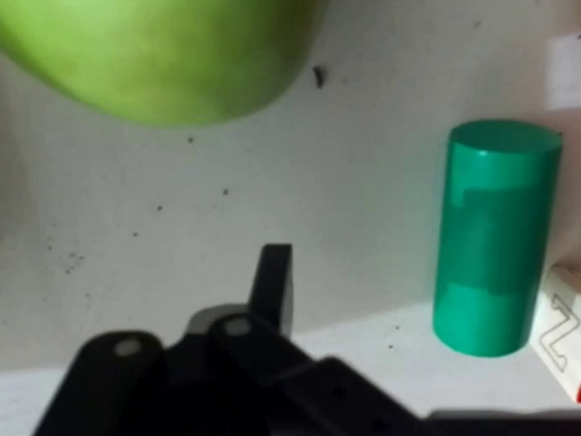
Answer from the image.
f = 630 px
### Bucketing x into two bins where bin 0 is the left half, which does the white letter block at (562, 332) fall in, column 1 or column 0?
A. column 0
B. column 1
B. column 1

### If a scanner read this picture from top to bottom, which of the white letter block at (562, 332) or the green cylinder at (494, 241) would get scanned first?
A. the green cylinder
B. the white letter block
A. the green cylinder

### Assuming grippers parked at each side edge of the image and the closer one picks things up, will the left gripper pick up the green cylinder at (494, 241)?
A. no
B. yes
A. no

